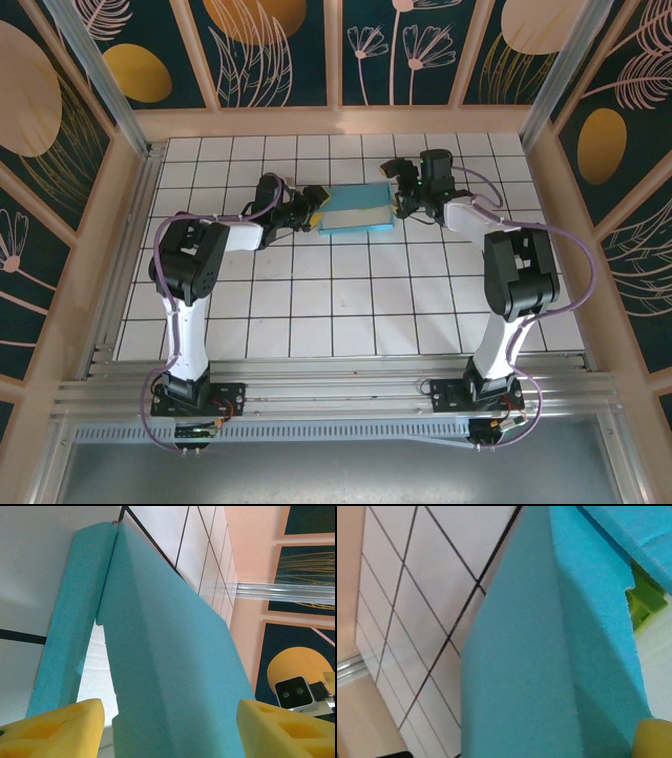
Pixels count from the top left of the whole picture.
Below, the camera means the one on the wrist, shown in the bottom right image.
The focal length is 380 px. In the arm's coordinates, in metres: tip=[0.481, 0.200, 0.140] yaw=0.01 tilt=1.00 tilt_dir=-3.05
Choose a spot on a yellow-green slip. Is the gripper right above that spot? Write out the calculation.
Yellow-green slip: pixel (645, 601)
Spot straight below the gripper: (561, 694)
Offset right in the image ~ -0.027 m (measured parallel to the ground, though from here the point appears right of the landing spot)
Offset up in the image ~ -0.009 m (measured parallel to the ground, though from here the point appears above the landing spot)
Image right, in the arm's axes = (cos(yaw), sin(yaw)) = (cos(0.01), sin(0.01)) = (1.000, 0.010)
Image up, in the arm's axes = (-sin(yaw), cos(yaw)) = (-0.010, 1.000)
Move = offset right * image right + offset up * image up = -0.027 * (1.000, 0.010) + (-0.009) * (-0.010, 1.000) = (-0.027, -0.009) m
New position = tip + move = (0.481, 0.200) + (-0.027, -0.009) = (0.454, 0.191) m
Distance to move = sqrt((-0.027)**2 + (-0.009)**2) = 0.028 m
Lined up (within 0.02 m)? 0.028 >= 0.02, so no
